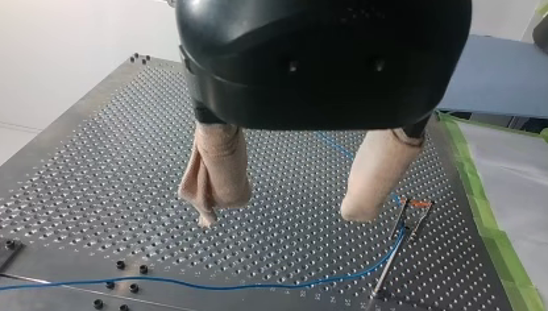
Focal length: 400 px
Question: Distance of the spot at pixel (303, 136) from the lens?
Answer: I'd estimate 33.5 inches.

Question: Determine the distance from the spot at pixel (285, 191) to the spot at pixel (99, 102).
Answer: About 17.4 inches, straight-line.

Question: How do the spot at pixel (59, 111) and the spot at pixel (285, 191) compare, which is closer to the camera?
Answer: The spot at pixel (285, 191), it seems.

Question: What is the distance between the camera and the spot at pixel (481, 181)?
Answer: It's 31.9 inches away.

Question: I want to know how far the spot at pixel (162, 282) is from the camera.
Answer: Depth: 19.6 inches.

